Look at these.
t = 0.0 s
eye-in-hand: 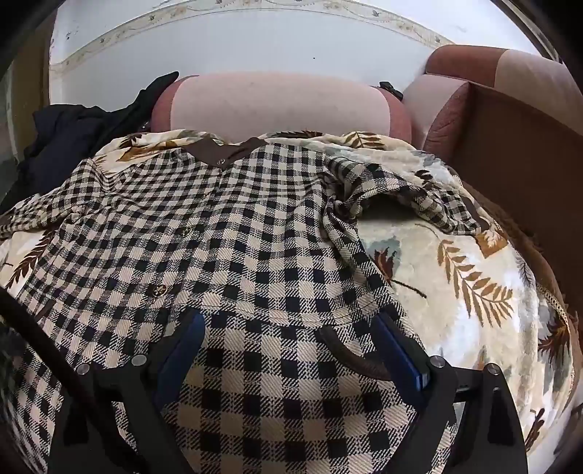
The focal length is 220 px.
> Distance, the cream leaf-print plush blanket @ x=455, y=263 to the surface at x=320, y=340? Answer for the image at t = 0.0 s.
About 8.5 in
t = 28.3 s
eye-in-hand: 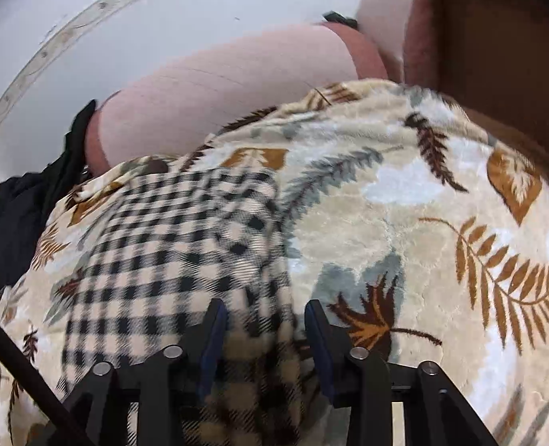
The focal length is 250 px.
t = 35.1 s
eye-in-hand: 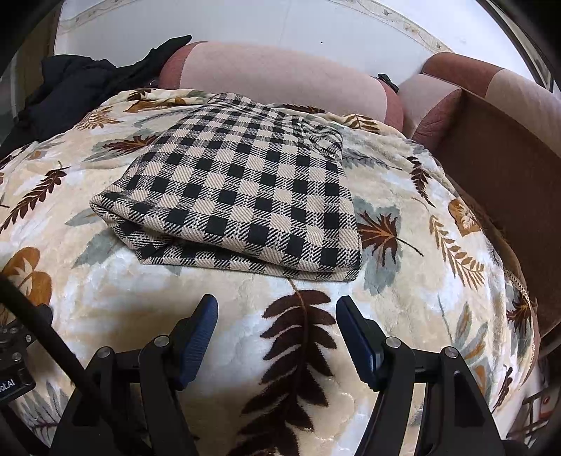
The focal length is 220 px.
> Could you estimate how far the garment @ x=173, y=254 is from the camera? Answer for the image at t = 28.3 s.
About 7.0 in
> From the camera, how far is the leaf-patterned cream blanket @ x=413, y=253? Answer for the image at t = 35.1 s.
About 8.5 in
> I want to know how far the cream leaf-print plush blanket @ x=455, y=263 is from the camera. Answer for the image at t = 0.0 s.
About 9.2 in
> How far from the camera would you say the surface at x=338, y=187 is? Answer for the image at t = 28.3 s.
About 11.0 in
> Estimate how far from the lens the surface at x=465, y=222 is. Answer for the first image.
About 11.8 in
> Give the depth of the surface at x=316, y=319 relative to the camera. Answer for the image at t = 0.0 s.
About 6.7 in
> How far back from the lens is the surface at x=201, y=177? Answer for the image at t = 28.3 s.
About 11.2 in
